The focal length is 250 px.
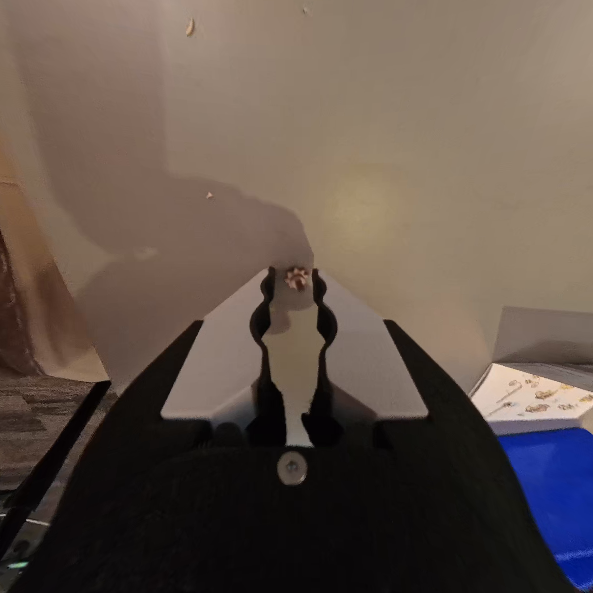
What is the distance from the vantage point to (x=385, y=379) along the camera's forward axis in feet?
0.236

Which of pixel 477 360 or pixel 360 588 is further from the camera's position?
pixel 477 360

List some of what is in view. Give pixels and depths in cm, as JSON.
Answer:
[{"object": "small wooden gear", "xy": [296, 277], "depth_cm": 15.4}, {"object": "blue bin", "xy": [561, 487], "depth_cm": 24.8}]

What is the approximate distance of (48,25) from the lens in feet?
0.309

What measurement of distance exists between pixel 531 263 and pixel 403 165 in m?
0.125

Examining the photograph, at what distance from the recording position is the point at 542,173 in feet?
0.470

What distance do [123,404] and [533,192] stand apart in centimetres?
22.4

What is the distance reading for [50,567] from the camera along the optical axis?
0.041 meters

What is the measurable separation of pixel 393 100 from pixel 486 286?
14.1 cm

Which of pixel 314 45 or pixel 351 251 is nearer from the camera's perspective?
pixel 314 45

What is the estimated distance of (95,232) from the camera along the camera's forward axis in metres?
0.134

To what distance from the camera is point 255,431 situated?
0.218 meters

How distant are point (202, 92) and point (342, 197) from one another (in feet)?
0.265

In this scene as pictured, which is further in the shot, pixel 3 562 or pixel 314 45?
pixel 3 562

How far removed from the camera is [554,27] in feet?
0.360

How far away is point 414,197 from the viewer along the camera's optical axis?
143 millimetres

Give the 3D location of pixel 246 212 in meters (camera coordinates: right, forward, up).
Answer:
(-0.028, 0.138, 0.047)

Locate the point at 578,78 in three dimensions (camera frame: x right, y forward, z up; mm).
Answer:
(136, 120, 106)
